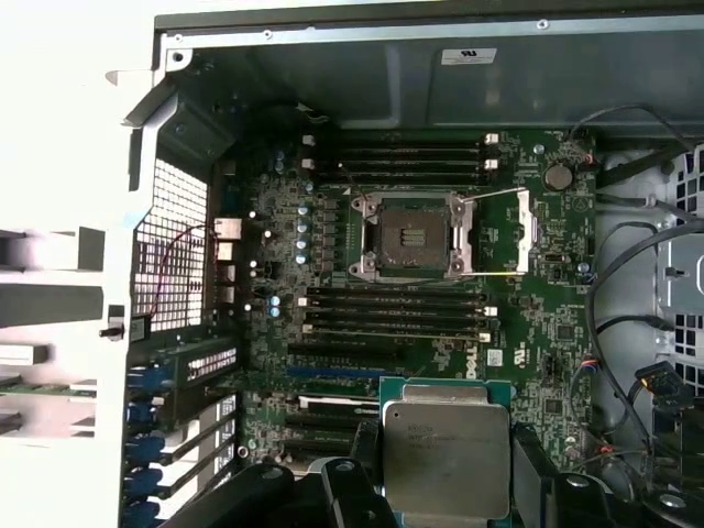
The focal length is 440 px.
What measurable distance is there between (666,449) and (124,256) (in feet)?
1.152

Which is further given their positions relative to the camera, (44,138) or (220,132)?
(44,138)

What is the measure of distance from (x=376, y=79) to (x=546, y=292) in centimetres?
20.7

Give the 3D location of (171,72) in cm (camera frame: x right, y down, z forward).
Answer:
(-9.9, -11.0, 23.8)

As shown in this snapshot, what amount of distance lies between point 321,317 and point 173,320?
0.117 m

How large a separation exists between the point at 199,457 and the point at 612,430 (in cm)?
31.0

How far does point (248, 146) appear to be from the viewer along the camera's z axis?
0.383m

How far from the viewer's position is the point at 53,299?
0.329 metres

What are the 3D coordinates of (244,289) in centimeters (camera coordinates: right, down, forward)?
(-9.1, 1.6, 37.2)

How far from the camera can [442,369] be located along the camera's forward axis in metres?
0.353

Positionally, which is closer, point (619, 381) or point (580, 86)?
point (580, 86)

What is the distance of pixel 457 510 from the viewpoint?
14.6cm

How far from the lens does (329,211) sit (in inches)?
14.58

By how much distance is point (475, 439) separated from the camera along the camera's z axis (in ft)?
0.478

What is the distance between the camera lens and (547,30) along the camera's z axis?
20.8 centimetres

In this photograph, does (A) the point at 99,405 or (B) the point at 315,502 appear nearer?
(B) the point at 315,502

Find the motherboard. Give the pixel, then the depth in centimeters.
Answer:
(549, 363), 33.2 centimeters

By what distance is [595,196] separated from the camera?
344 millimetres

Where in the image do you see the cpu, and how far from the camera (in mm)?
[446, 453], 147 mm
